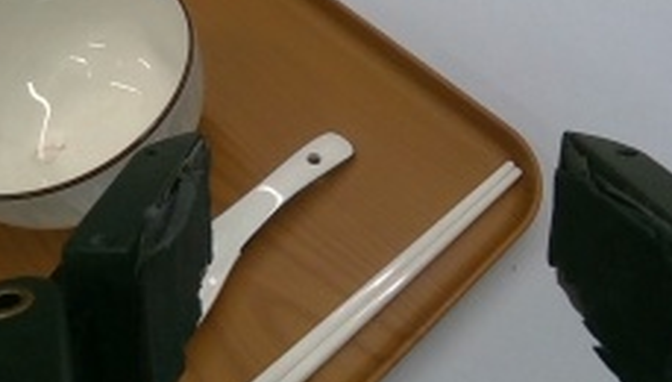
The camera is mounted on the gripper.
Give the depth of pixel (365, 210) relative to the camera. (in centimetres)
26.8 cm
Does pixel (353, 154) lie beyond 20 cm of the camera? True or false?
true
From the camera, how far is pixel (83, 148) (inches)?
10.5 in
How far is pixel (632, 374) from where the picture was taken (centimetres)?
8.1 cm
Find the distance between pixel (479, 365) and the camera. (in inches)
9.4 in
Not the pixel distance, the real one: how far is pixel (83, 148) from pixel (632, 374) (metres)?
0.239 m
